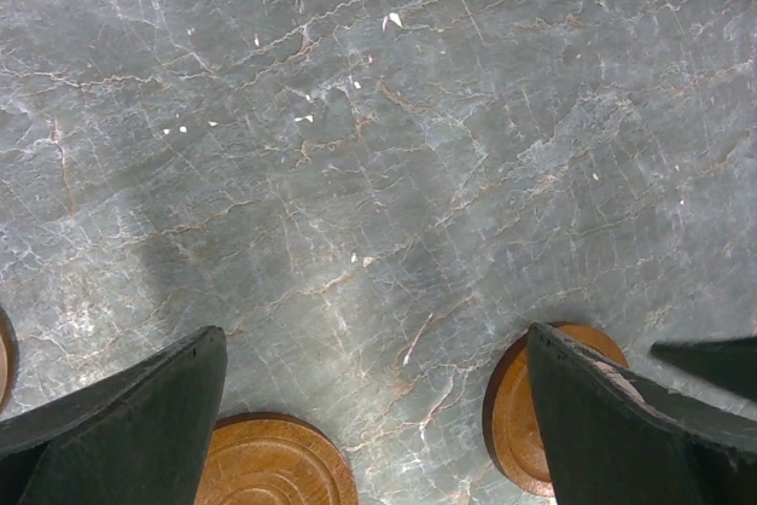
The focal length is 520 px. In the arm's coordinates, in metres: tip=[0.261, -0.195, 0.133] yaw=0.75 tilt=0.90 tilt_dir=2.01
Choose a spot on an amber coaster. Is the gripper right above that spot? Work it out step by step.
Amber coaster: pixel (277, 492)
Going straight down, the gripper lands at: (289, 297)
Error right in the picture ≈ -0.009 m
Error up in the picture ≈ -0.098 m
Picture right, in the arm's axes = (cos(yaw), sin(yaw)) = (cos(0.75), sin(0.75)) = (0.732, 0.682)
Picture up, in the arm's axes = (-sin(yaw), cos(yaw)) = (-0.682, 0.732)
Move = error right · picture right + error up · picture up = -0.009 · (0.732, 0.682) + (-0.098) · (-0.682, 0.732) = (0.060, -0.078) m
New position = tip + move = (0.261, -0.195) + (0.060, -0.078) = (0.321, -0.273) m
Length of the move = √(0.060² + (-0.078)²) = 0.098 m
Lined up (within 0.02 m)? 0.098 ≥ 0.02, so no
